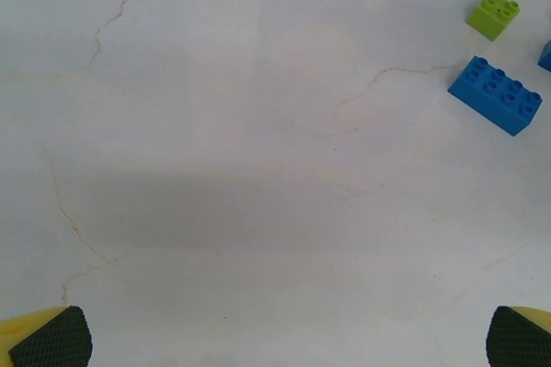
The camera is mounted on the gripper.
(1) Pushing it toward the image centre, which direction does the lime green brick located at [495, 13] go: left or right?
a. right
b. left
Solution: b
(2) If you covered the half of the photo that does show the blue brick located at [483, 87], which half would stay visible, left or right?
a. right
b. left
Solution: b
(3) Which of the lime green brick located at [495, 13] or the blue brick located at [483, 87] survives longer if the picture is cropped upward from its bottom?
a. the lime green brick
b. the blue brick
Solution: a
(4) Turning the photo 90 degrees so its left edge becomes the bottom, would the blue brick located at [483, 87] be above or below the gripper?
a. below
b. above
Solution: b
